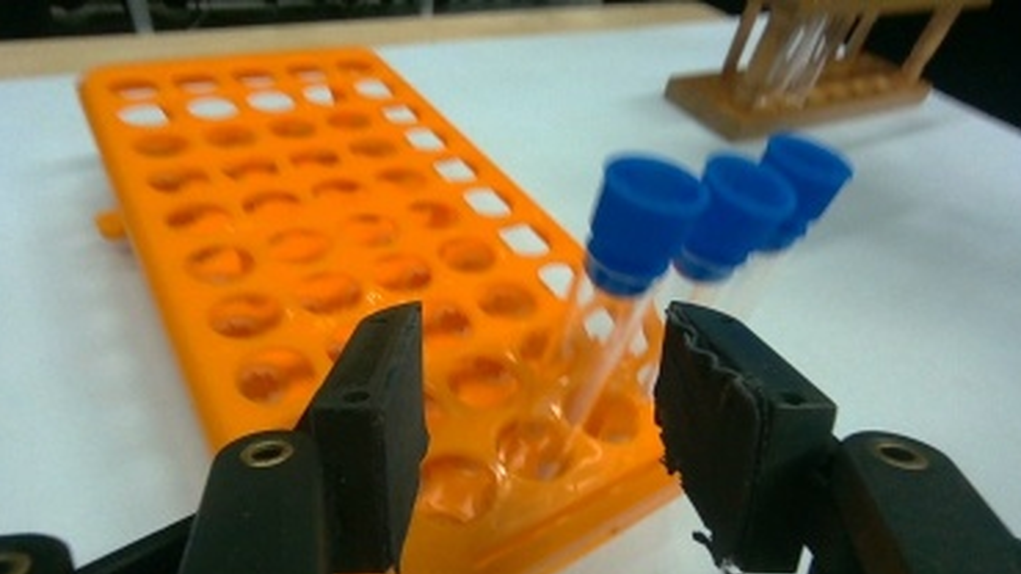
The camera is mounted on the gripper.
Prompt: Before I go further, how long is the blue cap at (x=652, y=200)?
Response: Approximately 2.2 cm.

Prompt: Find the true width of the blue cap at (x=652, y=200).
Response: Approximately 1.4 cm.

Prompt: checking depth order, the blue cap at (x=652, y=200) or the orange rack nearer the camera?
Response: The blue cap.

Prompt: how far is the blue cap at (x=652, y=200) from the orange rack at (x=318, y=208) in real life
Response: Approximately 13.1 cm.

